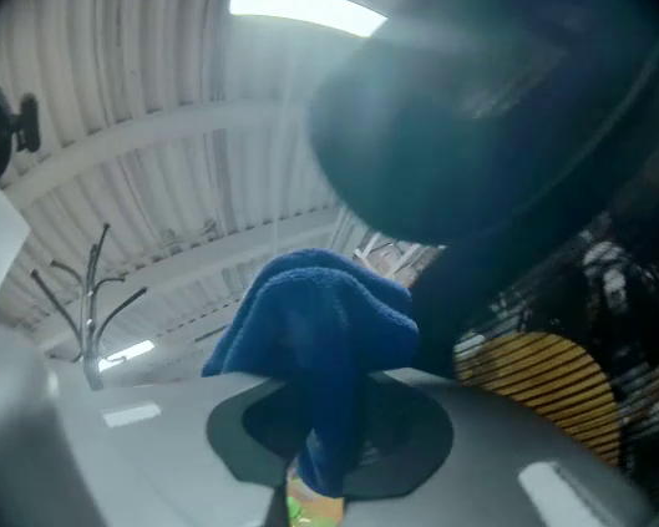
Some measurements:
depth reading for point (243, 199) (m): 2.04
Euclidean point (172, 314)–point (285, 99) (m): 3.58
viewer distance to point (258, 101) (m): 1.20
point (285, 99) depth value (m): 1.09
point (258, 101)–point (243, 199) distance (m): 1.10
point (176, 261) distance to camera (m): 1.95
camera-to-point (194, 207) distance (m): 1.71
